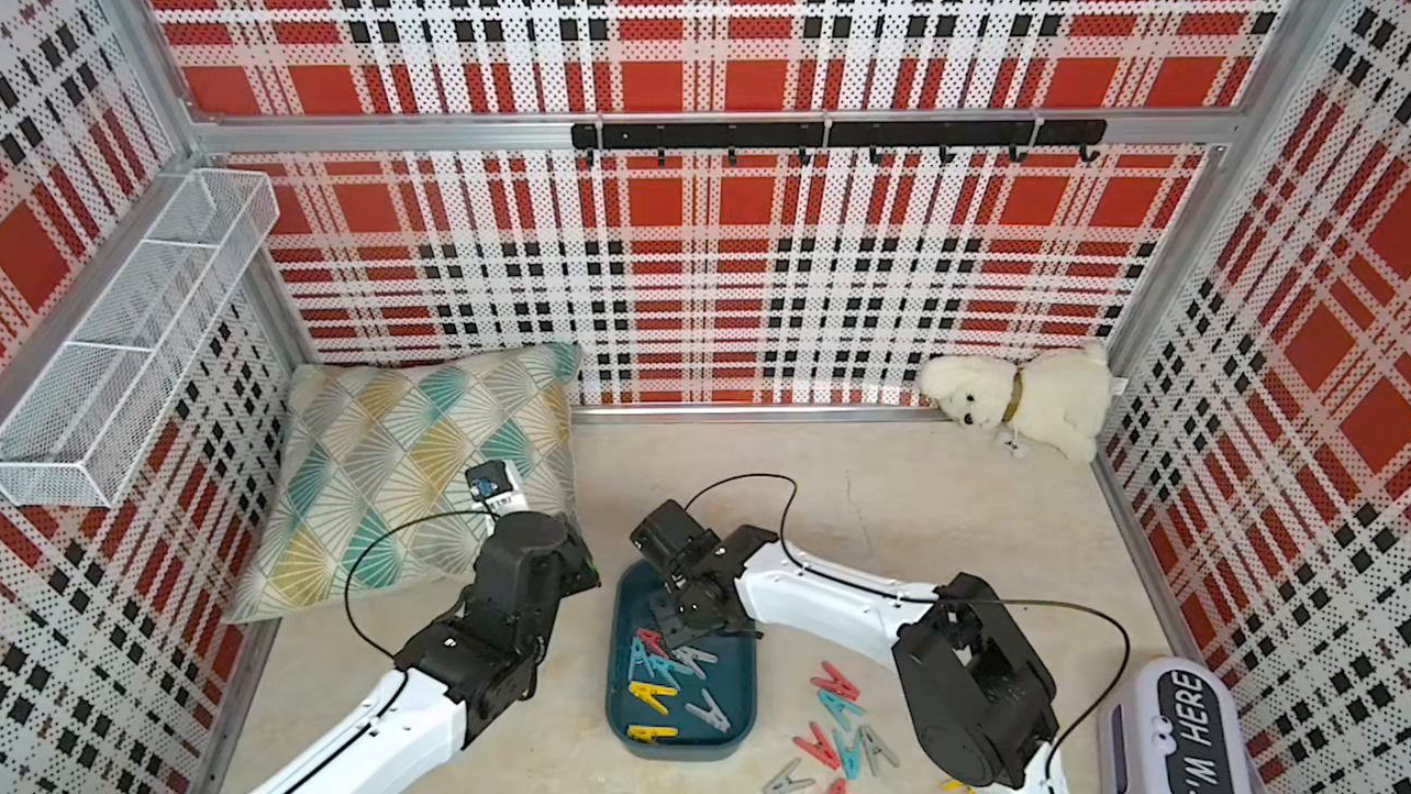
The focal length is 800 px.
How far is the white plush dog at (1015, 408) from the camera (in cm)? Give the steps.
Edge pixels: (1015, 359), (1015, 456)
Actual size ≈ 14.3 cm
Apparent size = 456 - 359 = 97 px
Depth = focal length * actual size / apparent size = 800 * 14.3 / 97 = 117.9 cm
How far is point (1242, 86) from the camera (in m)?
0.901
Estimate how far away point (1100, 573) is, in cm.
106.7
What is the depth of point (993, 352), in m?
1.215
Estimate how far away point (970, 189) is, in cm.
100.8
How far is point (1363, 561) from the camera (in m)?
0.786
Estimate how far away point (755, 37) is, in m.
0.861
